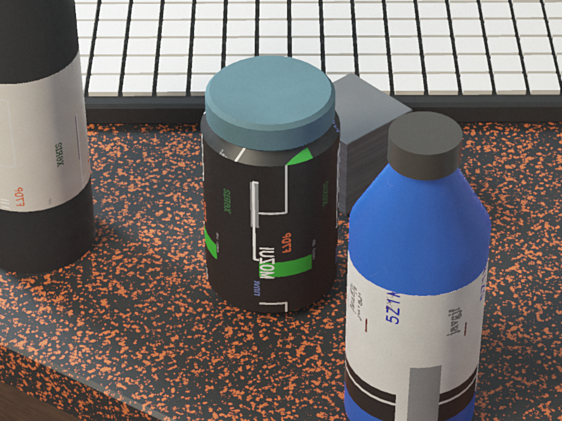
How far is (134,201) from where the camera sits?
0.918 meters

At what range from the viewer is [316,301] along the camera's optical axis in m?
0.855

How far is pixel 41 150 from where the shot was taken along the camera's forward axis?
827 mm

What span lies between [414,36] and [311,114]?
0.247 metres

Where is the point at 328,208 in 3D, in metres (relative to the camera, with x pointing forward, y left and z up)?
(0.818, -0.022, 0.001)

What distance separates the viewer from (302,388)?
0.808 m

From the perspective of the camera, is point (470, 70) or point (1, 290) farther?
point (470, 70)

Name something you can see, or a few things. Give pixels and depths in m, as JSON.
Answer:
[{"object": "jar", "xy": [270, 183], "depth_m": 0.791}]

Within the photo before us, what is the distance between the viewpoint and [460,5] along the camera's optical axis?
3.407ft

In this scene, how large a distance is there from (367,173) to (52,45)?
0.631ft

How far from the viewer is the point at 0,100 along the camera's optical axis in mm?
807

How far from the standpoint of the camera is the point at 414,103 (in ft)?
3.164

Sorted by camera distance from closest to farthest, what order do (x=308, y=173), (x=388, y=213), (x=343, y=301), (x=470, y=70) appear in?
(x=388, y=213) → (x=308, y=173) → (x=343, y=301) → (x=470, y=70)

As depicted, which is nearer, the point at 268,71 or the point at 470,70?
the point at 268,71

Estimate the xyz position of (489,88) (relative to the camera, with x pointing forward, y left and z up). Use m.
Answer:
(0.970, -0.117, 0.068)

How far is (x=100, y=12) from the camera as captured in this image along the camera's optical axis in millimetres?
1033

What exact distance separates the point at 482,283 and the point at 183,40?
33.3 centimetres
